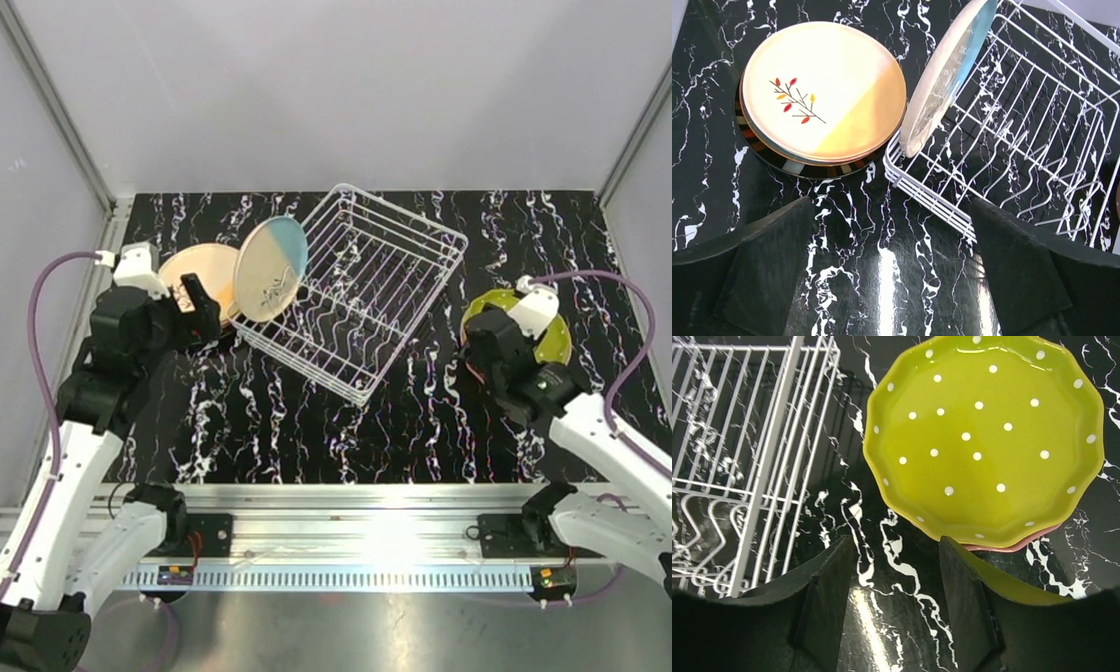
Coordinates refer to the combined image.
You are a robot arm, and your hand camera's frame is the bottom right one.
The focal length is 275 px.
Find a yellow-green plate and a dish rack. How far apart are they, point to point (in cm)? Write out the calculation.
Yellow-green plate: pixel (987, 441), depth ≈ 23.7 cm
Dish rack: pixel (742, 441), depth ≈ 36.6 cm
Gap across the image ≈ 28.9 cm
Depth gap = 36.6 − 23.7 = 12.9 cm
Total distance = √(gap across the image² + depth gap²) = √(28.9² + 12.9²) = 31.6 cm
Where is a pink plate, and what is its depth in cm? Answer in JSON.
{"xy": [1013, 547], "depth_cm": 21.6}
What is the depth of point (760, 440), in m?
0.359
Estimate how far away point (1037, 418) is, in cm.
23.3
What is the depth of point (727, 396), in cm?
38.1
